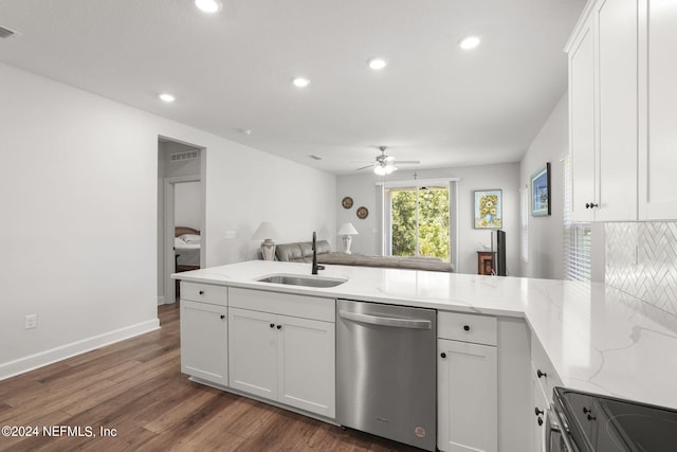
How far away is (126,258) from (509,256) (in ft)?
22.6

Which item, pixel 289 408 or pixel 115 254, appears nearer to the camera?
pixel 289 408

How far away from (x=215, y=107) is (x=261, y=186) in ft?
7.04

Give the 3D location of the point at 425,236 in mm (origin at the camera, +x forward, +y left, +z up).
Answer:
(7402, -2115, -256)

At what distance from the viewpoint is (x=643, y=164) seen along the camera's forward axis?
1.01 meters

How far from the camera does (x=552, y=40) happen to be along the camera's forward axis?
2133 mm

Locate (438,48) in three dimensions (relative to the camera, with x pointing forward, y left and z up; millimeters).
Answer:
(2234, -731, 1300)

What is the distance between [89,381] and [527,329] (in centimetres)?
321

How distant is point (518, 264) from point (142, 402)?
22.3 feet

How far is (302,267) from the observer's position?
2877 millimetres

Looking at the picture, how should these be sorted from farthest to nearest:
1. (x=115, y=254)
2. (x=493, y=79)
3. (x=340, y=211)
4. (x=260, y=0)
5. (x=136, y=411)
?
(x=340, y=211) > (x=115, y=254) > (x=493, y=79) > (x=136, y=411) > (x=260, y=0)

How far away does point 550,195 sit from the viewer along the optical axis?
139 inches

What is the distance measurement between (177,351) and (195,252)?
284 cm

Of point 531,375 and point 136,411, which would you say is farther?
point 136,411

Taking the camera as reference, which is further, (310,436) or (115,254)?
(115,254)

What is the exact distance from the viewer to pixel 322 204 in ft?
25.1

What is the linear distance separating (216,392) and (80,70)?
2.91m

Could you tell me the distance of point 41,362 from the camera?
274 cm

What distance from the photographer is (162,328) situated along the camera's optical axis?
3766mm

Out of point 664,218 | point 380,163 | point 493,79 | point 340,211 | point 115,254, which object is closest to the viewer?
point 664,218

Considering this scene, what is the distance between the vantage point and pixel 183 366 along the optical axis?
8.01 ft

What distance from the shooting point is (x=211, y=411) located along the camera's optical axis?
2.10m

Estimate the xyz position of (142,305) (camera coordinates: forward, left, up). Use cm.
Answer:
(360, 232, -94)
